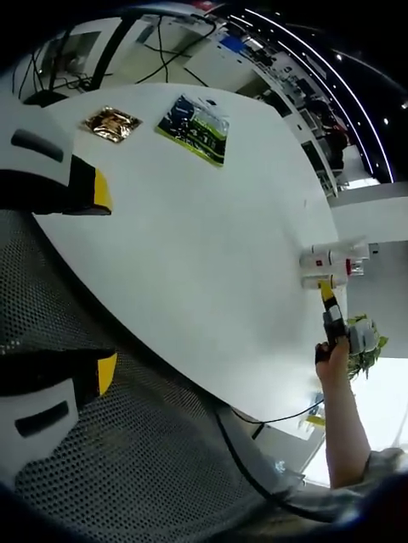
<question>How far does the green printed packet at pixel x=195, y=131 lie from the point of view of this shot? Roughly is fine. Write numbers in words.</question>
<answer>twenty-one centimetres</answer>
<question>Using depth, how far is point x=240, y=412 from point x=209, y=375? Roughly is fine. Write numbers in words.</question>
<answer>thirteen centimetres</answer>
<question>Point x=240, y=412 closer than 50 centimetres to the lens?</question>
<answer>yes</answer>
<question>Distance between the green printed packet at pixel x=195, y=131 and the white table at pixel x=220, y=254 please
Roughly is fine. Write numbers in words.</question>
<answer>twenty centimetres</answer>
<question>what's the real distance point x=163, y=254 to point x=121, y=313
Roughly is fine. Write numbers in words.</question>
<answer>seven centimetres</answer>
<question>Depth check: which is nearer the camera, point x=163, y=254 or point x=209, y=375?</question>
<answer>point x=163, y=254</answer>
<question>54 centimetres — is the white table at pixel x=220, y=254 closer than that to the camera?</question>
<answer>yes</answer>
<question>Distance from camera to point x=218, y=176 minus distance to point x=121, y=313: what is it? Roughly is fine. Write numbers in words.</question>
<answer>eight centimetres</answer>
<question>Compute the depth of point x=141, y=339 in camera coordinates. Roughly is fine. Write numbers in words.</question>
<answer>sixteen centimetres</answer>
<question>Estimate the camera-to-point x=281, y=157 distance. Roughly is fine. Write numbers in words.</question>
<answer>forty centimetres</answer>
